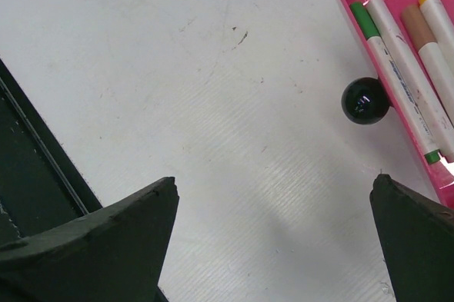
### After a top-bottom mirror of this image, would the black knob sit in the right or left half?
right

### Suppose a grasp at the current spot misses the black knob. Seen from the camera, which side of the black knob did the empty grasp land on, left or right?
left

